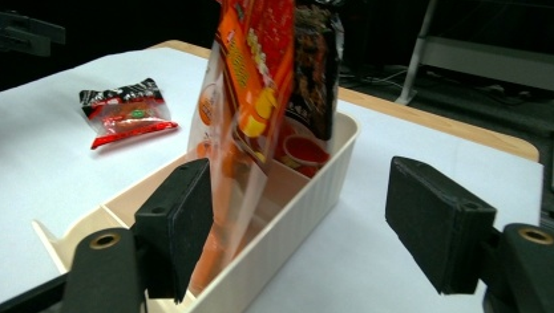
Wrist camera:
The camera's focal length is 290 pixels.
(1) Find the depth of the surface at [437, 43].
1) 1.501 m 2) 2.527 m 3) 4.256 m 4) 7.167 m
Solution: 1
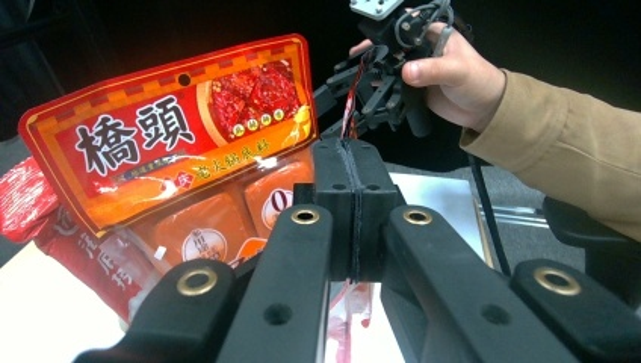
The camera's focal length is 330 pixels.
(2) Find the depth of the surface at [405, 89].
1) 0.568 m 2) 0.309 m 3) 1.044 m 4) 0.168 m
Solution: 2
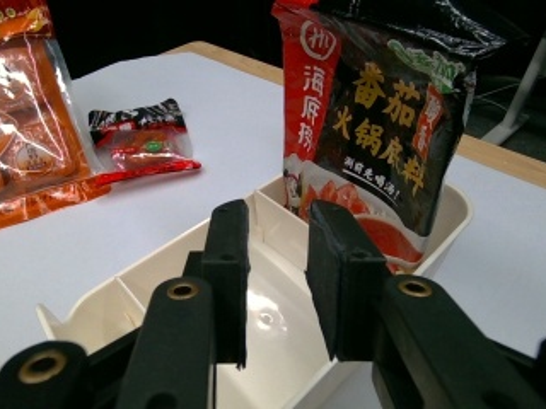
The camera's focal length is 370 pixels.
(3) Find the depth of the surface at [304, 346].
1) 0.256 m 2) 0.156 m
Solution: 1
